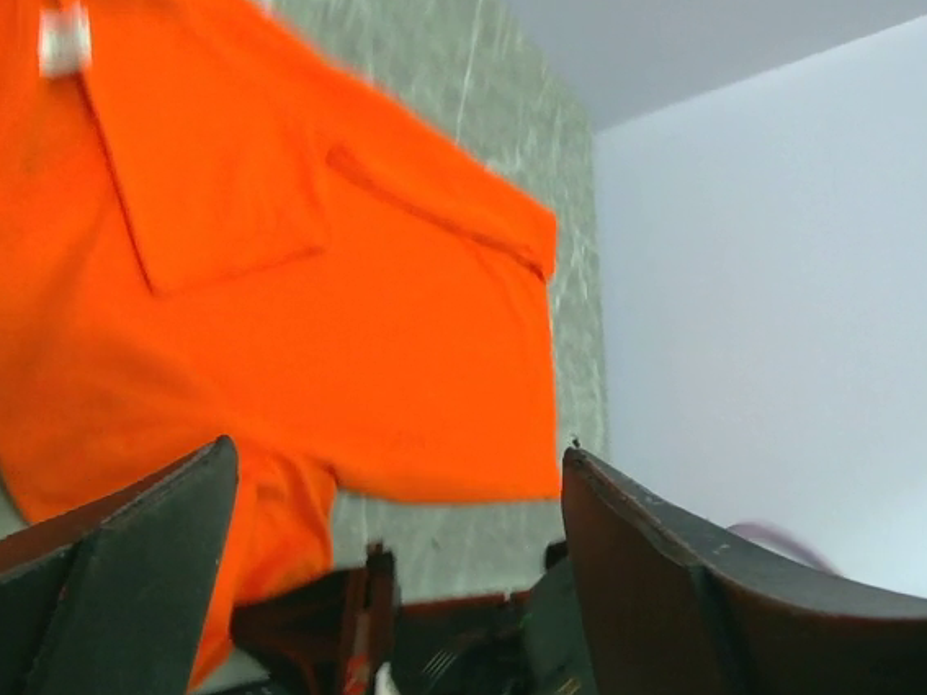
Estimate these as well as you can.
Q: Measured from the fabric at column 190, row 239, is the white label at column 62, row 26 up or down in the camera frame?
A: up
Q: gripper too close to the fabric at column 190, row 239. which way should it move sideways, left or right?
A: right
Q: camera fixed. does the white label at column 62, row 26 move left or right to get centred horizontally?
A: right
